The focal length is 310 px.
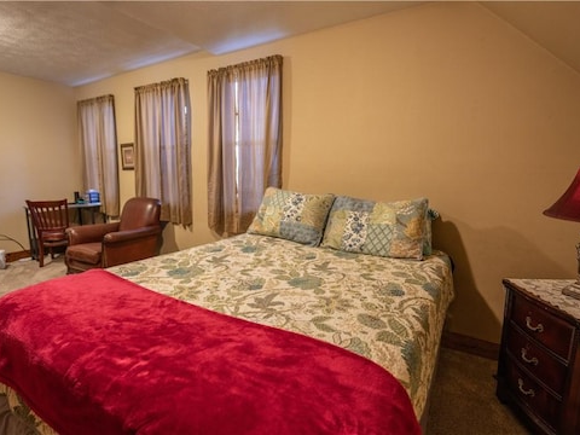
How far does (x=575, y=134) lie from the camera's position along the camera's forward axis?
188 cm

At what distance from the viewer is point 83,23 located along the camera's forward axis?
2.59 metres

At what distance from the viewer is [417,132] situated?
2293 mm

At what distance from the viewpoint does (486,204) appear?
2.14m

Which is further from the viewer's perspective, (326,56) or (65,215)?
(65,215)

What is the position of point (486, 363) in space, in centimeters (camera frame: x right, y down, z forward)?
(134, 100, 211)

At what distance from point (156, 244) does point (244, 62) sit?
87.9 inches

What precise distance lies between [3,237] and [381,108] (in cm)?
503

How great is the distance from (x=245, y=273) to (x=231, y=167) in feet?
5.61

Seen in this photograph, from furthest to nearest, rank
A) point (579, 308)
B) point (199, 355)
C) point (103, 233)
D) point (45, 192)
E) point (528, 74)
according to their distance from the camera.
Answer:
point (45, 192) → point (103, 233) → point (528, 74) → point (579, 308) → point (199, 355)

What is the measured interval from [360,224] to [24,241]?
188 inches

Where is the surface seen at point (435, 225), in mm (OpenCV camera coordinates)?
(1098, 59, 2327)

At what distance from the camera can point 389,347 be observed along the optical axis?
0.96 m

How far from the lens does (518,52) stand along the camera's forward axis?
1953 mm

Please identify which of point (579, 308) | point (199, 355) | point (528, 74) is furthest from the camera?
point (528, 74)

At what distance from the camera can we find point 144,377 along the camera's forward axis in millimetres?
810

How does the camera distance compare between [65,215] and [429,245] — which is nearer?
[429,245]

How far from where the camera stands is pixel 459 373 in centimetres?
199

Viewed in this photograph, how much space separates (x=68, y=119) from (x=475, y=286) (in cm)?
562

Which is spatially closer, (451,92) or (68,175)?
(451,92)

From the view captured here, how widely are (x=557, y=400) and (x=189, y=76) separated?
3831 mm

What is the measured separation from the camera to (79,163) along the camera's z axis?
473 centimetres

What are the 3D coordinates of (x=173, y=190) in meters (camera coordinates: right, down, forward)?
(-1.40, -0.33, 3.64)
